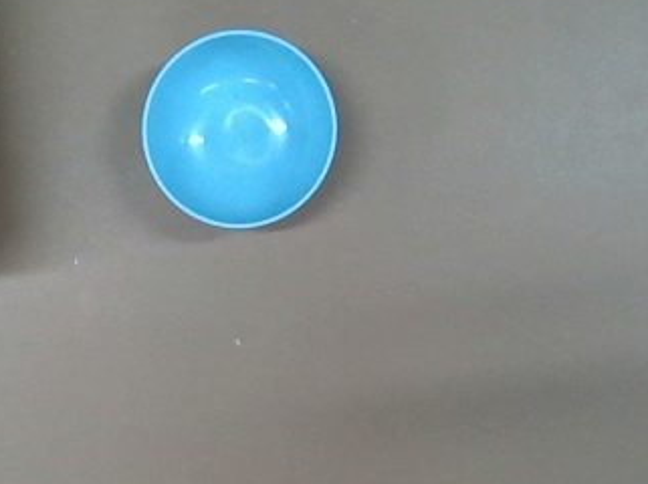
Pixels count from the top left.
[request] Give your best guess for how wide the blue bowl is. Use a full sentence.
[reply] The width across the blue bowl works out to 0.141 metres.
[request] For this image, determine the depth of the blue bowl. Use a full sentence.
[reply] Relative to the camera, the blue bowl sits at a depth of 0.584 metres.
